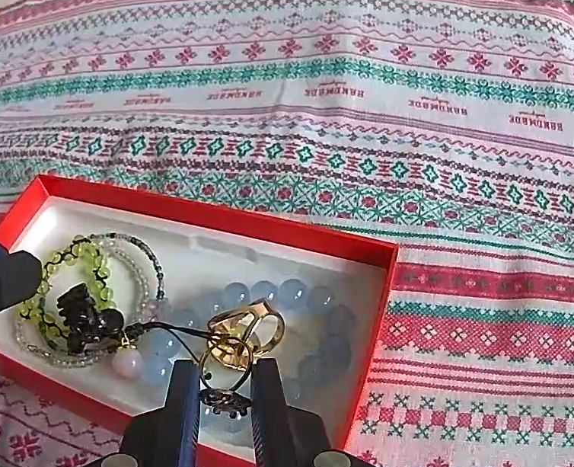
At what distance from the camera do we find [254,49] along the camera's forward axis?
0.346 meters

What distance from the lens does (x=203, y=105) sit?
0.324 m

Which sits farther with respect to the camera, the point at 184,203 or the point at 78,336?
the point at 184,203

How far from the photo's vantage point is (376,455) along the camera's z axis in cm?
17.3

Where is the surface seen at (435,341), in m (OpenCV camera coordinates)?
(0.069, 0.048, 0.203)

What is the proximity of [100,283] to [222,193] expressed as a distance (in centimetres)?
9.2

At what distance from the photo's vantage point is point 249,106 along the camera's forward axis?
1.024ft

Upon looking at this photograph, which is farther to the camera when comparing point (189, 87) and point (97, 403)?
point (189, 87)

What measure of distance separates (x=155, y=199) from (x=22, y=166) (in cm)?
15.3

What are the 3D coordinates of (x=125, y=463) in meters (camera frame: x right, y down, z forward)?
(-0.027, 0.040, 0.070)

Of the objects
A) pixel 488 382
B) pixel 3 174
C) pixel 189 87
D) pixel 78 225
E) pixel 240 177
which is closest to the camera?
pixel 488 382

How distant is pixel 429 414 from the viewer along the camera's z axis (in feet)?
0.591

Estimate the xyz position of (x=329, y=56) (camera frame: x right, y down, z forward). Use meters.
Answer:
(0.033, -0.127, 0.322)

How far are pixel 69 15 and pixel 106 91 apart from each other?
0.444ft

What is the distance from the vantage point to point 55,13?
0.414 metres

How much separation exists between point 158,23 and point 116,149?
15.9 cm

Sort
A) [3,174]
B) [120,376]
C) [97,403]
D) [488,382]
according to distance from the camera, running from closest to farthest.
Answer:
[97,403] < [120,376] < [488,382] < [3,174]

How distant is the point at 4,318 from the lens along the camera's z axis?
185mm

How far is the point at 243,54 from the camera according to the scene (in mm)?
346

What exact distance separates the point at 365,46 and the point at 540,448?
28.0 cm

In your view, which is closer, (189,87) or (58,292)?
(58,292)

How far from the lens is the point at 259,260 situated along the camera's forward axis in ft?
0.632

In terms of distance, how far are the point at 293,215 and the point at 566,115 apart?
0.699 feet
